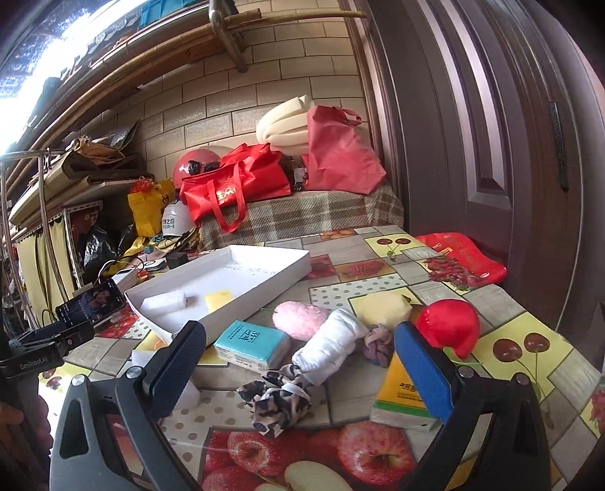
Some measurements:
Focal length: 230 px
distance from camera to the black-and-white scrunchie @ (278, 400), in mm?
About 150 mm from the camera.
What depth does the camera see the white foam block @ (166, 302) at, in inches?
I'd estimate 14.0 in.
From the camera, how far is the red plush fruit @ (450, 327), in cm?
Estimated at 16.6 cm.
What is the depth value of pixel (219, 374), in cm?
It's roughly 22.5 cm from the lens.
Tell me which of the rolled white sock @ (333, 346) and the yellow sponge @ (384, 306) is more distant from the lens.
The yellow sponge is the more distant one.
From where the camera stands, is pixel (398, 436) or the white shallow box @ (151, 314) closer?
Going with pixel (398, 436).
